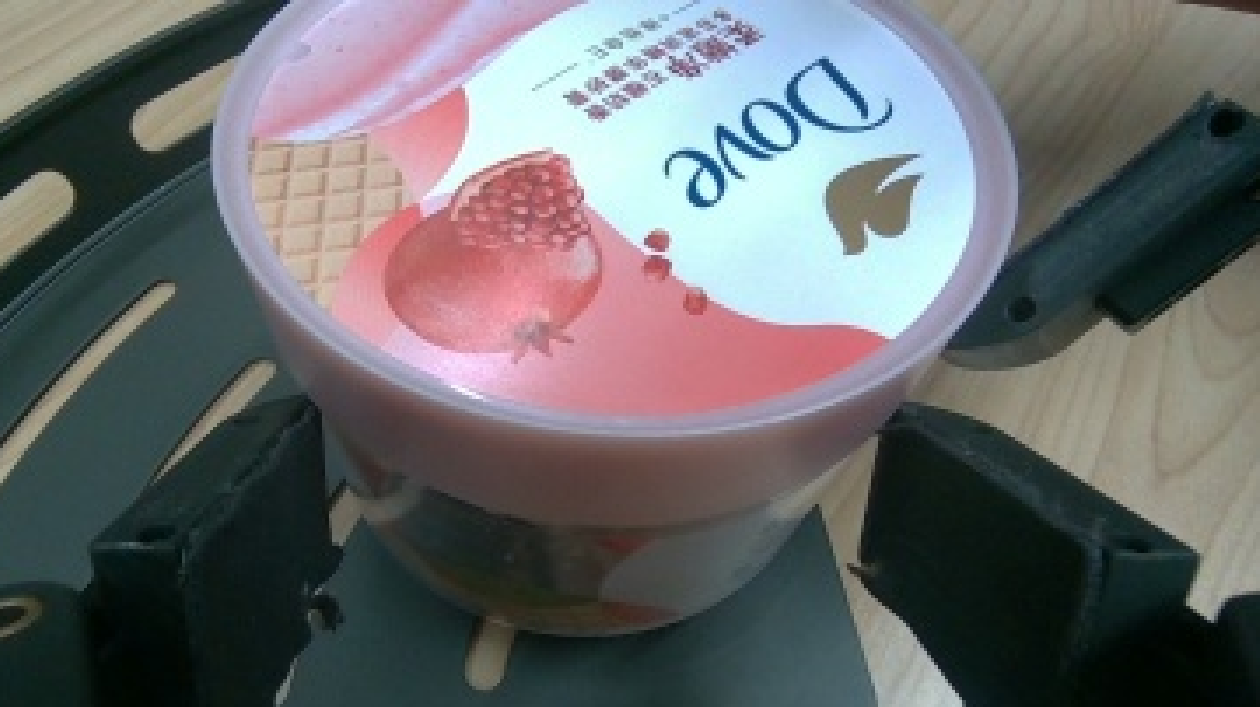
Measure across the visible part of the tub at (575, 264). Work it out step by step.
Physical size ≈ 6.7 cm
Opposite edges: (267, 318), (967, 318)
Apparent size = 967 - 267 = 700 px
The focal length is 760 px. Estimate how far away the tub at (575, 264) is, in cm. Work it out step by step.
Depth = focal length × physical size / apparent size = 760 × 6.7 / 700 = 7.3 cm
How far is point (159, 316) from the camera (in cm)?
19.0
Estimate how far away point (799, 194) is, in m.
0.079
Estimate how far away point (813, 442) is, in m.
0.070
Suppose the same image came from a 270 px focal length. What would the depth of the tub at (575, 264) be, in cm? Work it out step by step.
Depth = focal length × physical size / apparent size = 270 × 6.7 / 700 = 2.6 cm
